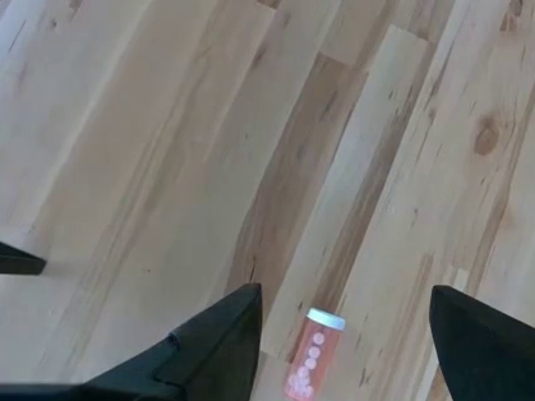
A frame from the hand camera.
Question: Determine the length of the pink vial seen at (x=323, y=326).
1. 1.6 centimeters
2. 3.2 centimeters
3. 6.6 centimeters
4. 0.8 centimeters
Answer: 3. 6.6 centimeters

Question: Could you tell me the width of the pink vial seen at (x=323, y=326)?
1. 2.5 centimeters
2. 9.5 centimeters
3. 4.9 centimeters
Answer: 1. 2.5 centimeters

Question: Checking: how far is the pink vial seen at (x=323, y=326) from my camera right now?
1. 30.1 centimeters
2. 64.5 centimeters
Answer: 1. 30.1 centimeters

